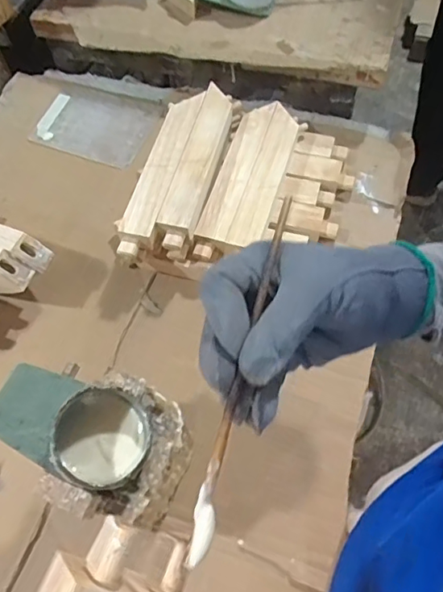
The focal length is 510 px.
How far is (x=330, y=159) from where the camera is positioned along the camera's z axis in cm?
77.2

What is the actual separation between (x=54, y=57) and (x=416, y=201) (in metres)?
1.122

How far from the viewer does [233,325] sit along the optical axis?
0.253 meters

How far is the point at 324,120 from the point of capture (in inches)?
33.13

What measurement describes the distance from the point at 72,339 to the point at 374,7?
70.7 cm

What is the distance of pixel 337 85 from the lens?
80.2cm

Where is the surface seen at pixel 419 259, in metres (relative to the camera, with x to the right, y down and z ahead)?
(0.114, -0.021, 0.299)

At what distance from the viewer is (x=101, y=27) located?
87.8 cm

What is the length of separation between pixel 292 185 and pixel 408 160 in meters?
0.191

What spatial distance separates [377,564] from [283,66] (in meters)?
0.699

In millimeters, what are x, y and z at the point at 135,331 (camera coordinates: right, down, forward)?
(-113, 47, 677)

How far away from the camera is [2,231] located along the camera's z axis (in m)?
0.637

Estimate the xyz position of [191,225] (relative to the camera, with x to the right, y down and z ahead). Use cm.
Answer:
(-3.8, -9.0, 64.7)

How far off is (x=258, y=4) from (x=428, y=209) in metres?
0.942

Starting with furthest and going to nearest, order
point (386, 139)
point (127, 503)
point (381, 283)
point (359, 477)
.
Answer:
point (359, 477) → point (386, 139) → point (127, 503) → point (381, 283)

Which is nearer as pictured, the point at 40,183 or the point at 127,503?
the point at 127,503

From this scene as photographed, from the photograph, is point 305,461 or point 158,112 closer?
point 305,461

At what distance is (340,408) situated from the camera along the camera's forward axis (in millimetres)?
623

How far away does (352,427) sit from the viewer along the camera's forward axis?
61.1 centimetres

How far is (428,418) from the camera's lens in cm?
138.1

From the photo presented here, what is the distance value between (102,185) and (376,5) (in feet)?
1.765

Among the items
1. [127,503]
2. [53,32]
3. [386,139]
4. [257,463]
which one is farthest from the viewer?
[53,32]

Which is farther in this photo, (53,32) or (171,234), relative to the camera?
(53,32)
